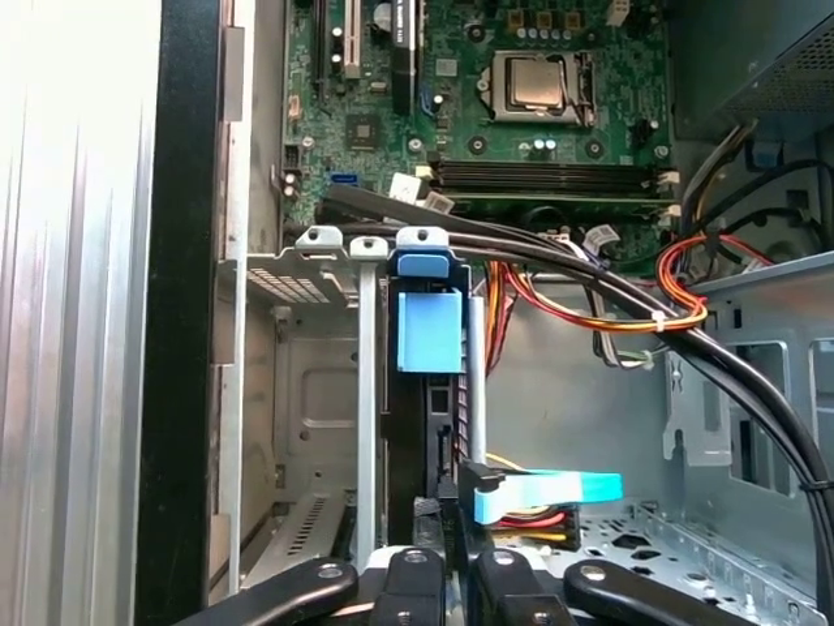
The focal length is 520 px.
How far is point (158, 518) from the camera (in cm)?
14.3
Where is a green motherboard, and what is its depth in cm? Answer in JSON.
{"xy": [345, 136], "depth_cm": 31.7}
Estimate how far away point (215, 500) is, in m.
0.151
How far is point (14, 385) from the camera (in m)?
0.313
